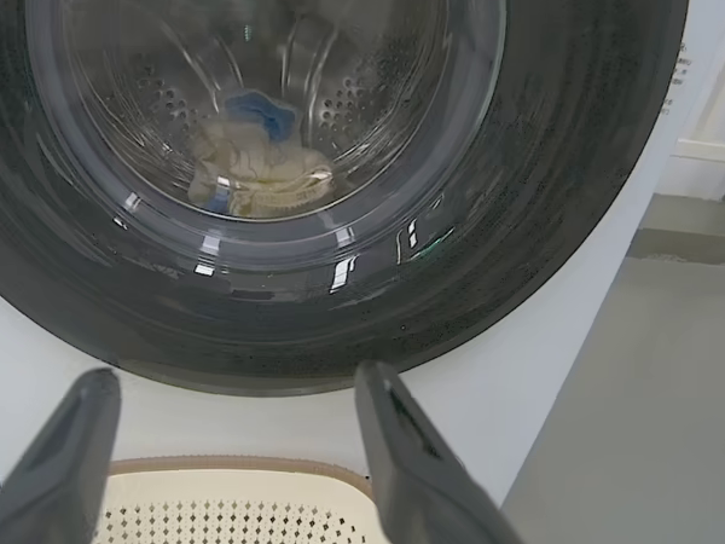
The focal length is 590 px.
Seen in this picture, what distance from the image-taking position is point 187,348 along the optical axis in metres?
0.42

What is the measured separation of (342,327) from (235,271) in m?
0.09

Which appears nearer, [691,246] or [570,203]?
[570,203]

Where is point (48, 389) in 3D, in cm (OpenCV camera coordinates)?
(-26.4, 10.1, 46.1)

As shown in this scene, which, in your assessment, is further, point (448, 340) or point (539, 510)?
point (539, 510)

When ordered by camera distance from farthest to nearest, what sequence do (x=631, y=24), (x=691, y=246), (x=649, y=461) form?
(x=691, y=246), (x=649, y=461), (x=631, y=24)

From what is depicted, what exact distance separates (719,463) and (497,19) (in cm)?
72.7

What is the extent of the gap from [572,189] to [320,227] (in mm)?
171

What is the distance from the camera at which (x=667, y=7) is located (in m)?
0.35

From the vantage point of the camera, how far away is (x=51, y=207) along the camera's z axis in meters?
0.37

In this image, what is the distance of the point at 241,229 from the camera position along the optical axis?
1.457 feet

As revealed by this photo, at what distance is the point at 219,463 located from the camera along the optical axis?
494mm

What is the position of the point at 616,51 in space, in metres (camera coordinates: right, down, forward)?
(0.141, -0.125, 0.365)

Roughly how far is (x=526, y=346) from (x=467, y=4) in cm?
27.6

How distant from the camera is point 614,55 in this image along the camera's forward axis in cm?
36.6

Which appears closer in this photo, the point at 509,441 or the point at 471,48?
the point at 471,48

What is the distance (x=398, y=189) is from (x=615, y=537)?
0.50 metres

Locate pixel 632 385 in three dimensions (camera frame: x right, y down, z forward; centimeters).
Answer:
(39.8, 17.2, 97.1)

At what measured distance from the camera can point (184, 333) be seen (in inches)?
16.44

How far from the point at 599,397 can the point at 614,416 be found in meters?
0.04

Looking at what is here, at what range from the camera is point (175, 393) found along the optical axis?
1.591ft

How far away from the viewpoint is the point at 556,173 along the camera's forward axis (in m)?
0.40

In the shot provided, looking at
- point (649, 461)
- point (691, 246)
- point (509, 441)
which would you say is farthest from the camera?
point (691, 246)
